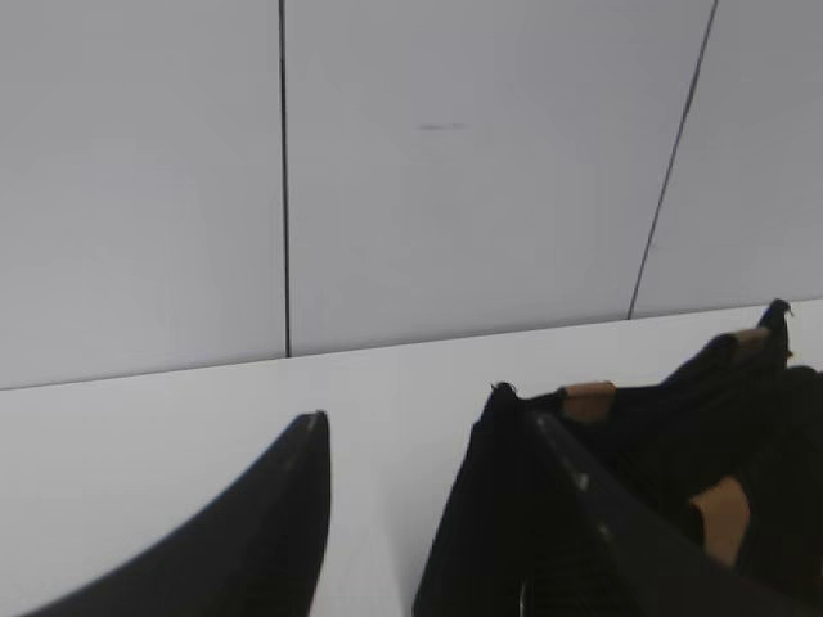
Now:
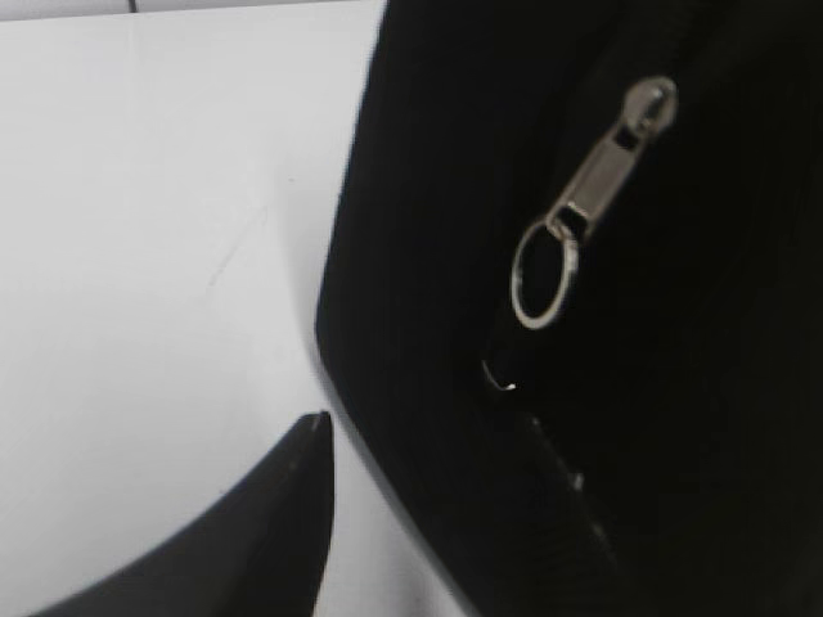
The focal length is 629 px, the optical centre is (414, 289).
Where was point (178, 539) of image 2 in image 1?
on the gripper
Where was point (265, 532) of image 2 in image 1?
on the gripper
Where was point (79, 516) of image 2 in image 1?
out of view
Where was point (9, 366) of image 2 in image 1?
out of view
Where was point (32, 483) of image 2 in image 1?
out of view
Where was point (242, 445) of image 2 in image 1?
out of view
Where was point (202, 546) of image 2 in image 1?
on the gripper
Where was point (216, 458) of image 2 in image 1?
out of view
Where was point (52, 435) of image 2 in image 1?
out of view
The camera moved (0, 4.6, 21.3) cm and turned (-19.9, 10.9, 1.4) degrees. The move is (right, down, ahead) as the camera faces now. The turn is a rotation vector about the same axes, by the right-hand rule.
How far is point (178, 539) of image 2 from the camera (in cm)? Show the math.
In image 1: it moves with the camera, so can't triangulate
Estimated depth ~ 7.6 cm
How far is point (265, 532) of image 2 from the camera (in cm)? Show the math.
In image 1: it moves with the camera, so can't triangulate
Estimated depth ~ 7.7 cm
